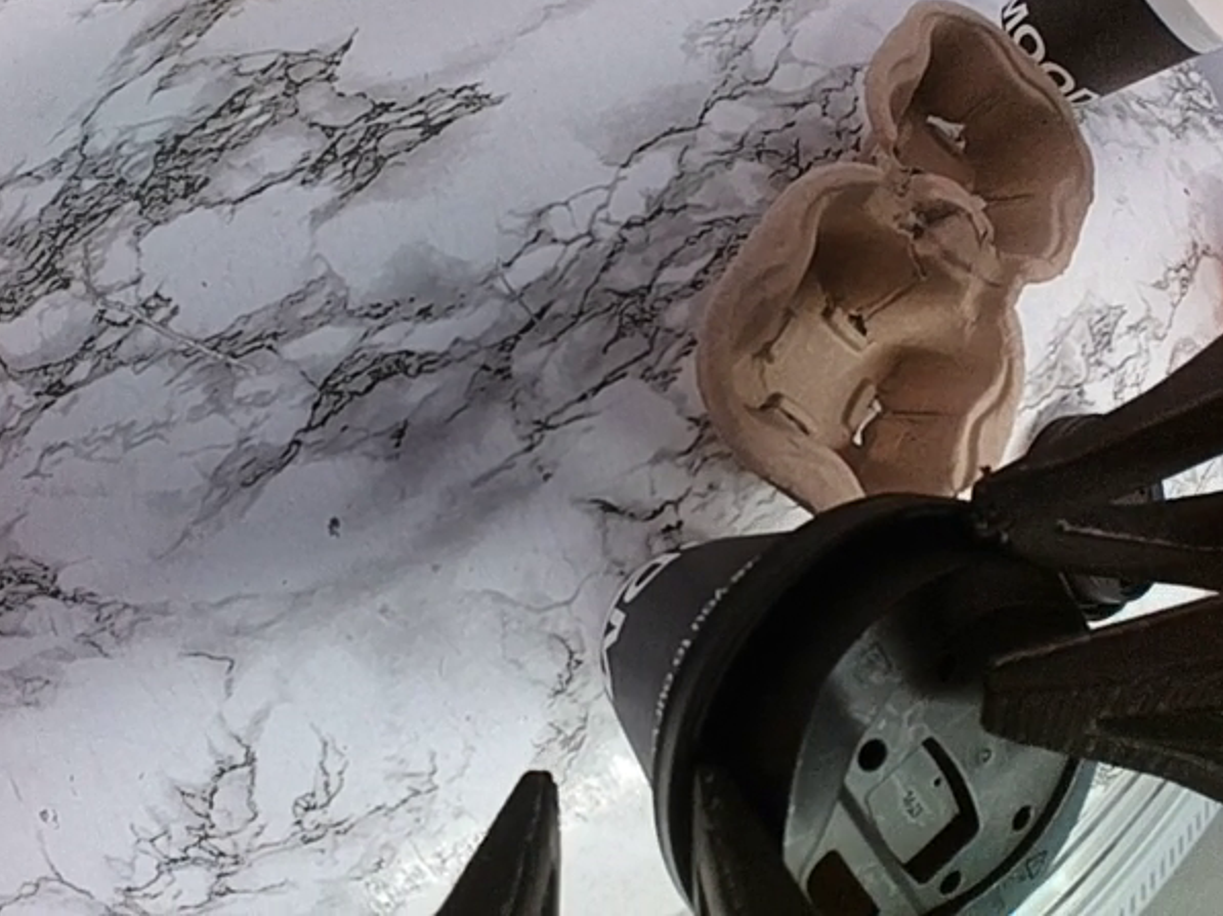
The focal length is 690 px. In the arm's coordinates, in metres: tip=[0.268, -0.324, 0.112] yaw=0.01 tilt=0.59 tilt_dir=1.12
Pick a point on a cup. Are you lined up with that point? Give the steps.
Cup: at (1123, 5)
Where the gripper would land: (525, 656)
Offset right in the image: about 0.228 m
Offset up in the image: about 0.238 m
Image right, in the arm's axes = (cos(yaw), sin(yaw)) = (cos(0.01), sin(0.01)) = (1.000, 0.010)
Image up, in the arm's axes = (-sin(yaw), cos(yaw)) = (-0.010, 1.000)
Move = offset right * image right + offset up * image up = 0.228 * (1.000, 0.010) + 0.238 * (-0.010, 1.000) = (0.226, 0.240) m
New position = tip + move = (0.268, -0.324) + (0.226, 0.240) = (0.494, -0.084) m
Distance to move = sqrt(0.226^2 + 0.240^2) = 0.330 m
Lined up (within 0.02 m)? 0.330 >= 0.02, so no
